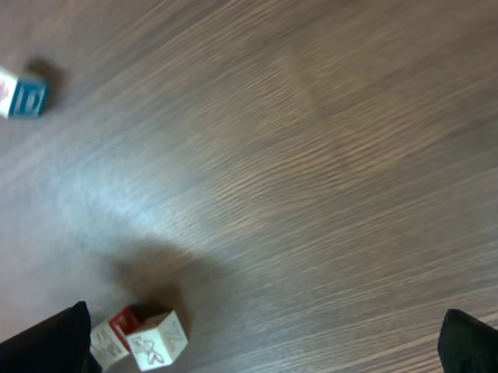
Operator: How should the jaws travel relative to themselves to get to the pale wooden cube located at (158, 341)? A rough figure will do.
Robot: 0.08 meters left, 0.14 meters down, 0.13 meters forward
